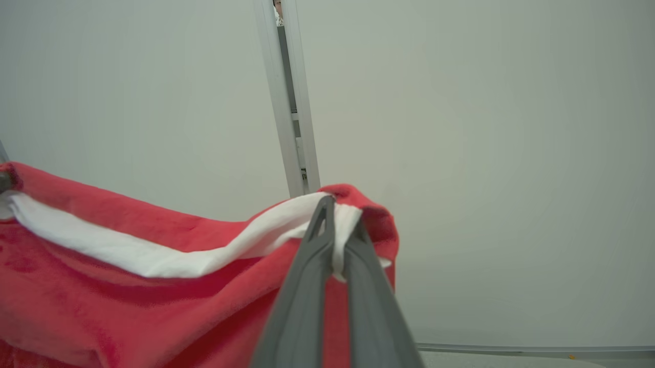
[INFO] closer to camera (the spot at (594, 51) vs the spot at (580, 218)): the spot at (594, 51)
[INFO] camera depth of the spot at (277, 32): 52 cm
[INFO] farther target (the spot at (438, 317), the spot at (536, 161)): the spot at (438, 317)
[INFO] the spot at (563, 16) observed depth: 42 cm
